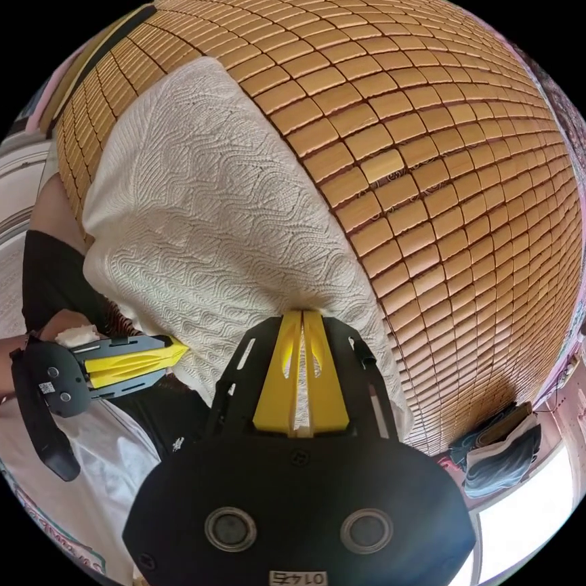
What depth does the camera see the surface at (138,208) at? 4.4 inches.
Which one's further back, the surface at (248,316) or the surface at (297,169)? The surface at (248,316).
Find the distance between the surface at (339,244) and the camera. 4.6 inches.
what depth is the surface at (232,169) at 3.8 inches.
